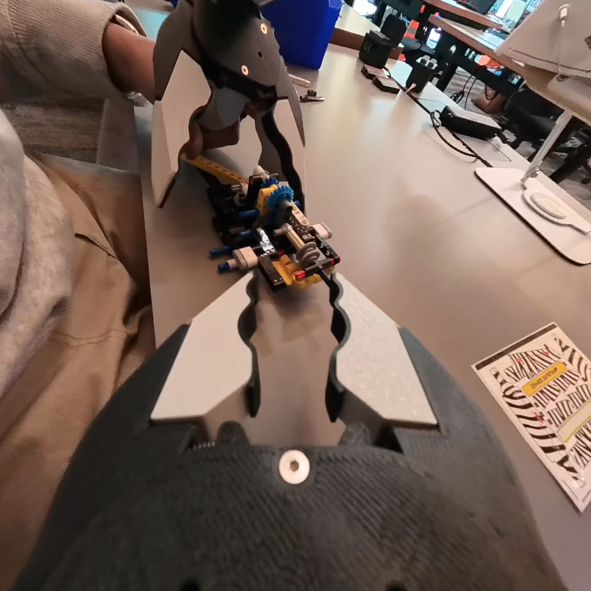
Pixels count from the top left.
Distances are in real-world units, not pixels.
Pixel (168, 272) and pixel (454, 295) are 0.268 metres apart.
Relative to the camera, pixel (565, 573) sits at a depth of 0.146 metres.
The distance between the lens and pixel (295, 99) is 0.224 metres.
The Euclidean distance from pixel (565, 573) to pixel (483, 60) measures 2.674 metres.
In the comparison between pixel (454, 295) and pixel (293, 334), the closer to the camera is pixel (293, 334).
Pixel (168, 272) has a depth from the camera of 0.189 metres.
